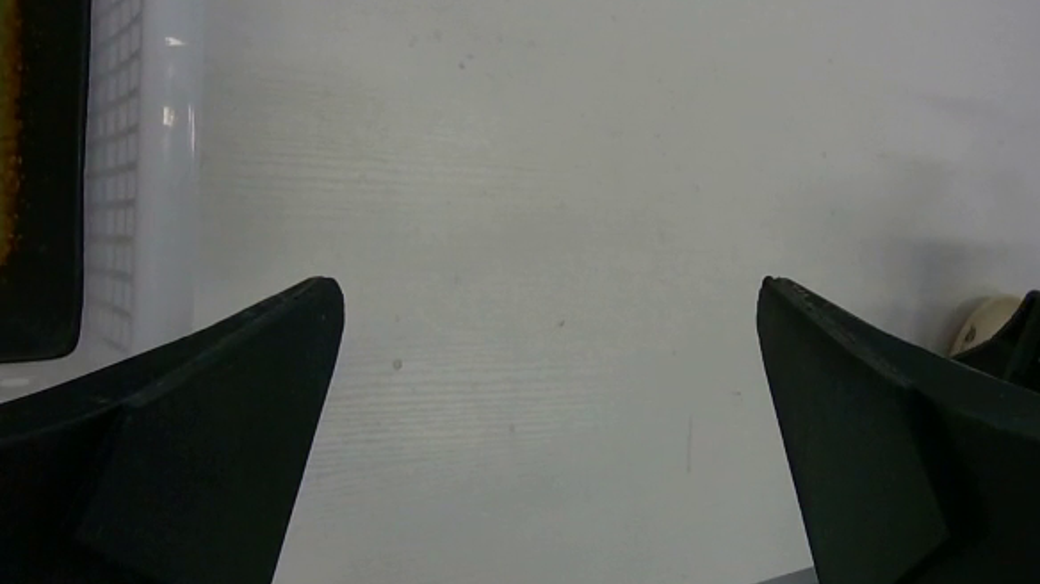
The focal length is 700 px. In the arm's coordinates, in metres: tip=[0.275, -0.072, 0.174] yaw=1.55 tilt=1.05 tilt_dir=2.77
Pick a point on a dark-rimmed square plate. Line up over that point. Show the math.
Dark-rimmed square plate: pixel (36, 137)
Spot straight below the gripper: (357, 281)
Offset right in the image ≈ -0.110 m
Offset up in the image ≈ 0.048 m
Image right, in the arm's axes = (cos(yaw), sin(yaw)) = (cos(1.55), sin(1.55)) = (0.021, 1.000)
Image up, in the arm's axes = (-sin(yaw), cos(yaw)) = (-1.000, 0.021)
Move = offset right × image right + offset up × image up = -0.110 × (0.021, 1.000) + 0.048 × (-1.000, 0.021) = (-0.050, -0.109) m
Target = tip + move = (0.275, -0.072) + (-0.050, -0.109) = (0.225, -0.181) m
Length of the move = √((-0.050)² + (-0.109)²) = 0.120 m
Already lined up (within 0.02 m)? 0.120 ≥ 0.02, so no
